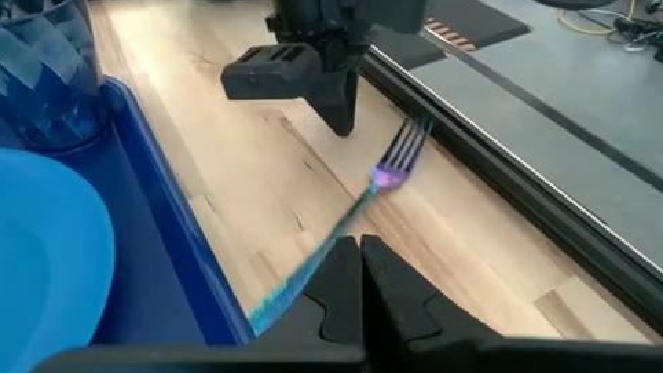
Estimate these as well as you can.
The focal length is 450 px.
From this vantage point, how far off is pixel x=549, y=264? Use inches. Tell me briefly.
In this image, the depth of pixel x=549, y=264 is roughly 11.1 inches.
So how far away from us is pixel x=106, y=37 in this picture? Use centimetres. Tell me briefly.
The range from the camera to pixel x=106, y=37 is 46.5 centimetres.
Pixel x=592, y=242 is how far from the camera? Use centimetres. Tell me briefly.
The z-distance from the camera to pixel x=592, y=242 is 28.2 centimetres.
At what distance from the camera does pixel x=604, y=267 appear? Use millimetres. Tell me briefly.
Seen from the camera, pixel x=604, y=267 lies at a depth of 277 millimetres.
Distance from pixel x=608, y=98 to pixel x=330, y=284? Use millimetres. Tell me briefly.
Going straight from pixel x=330, y=284 to pixel x=608, y=98 covers 2275 millimetres.
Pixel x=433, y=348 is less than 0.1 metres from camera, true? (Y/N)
Y
